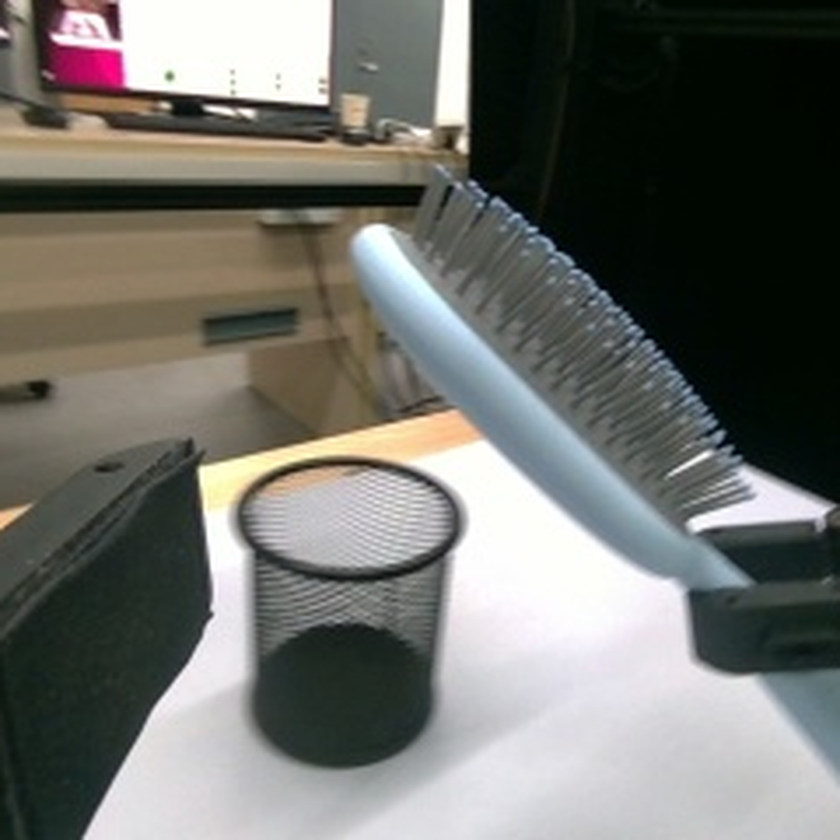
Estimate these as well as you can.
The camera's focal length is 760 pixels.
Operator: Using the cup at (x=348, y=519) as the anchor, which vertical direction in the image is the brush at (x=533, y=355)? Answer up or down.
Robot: up
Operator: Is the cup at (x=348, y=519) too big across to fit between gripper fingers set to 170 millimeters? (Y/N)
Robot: N.
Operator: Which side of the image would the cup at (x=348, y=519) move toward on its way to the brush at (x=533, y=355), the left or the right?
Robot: right
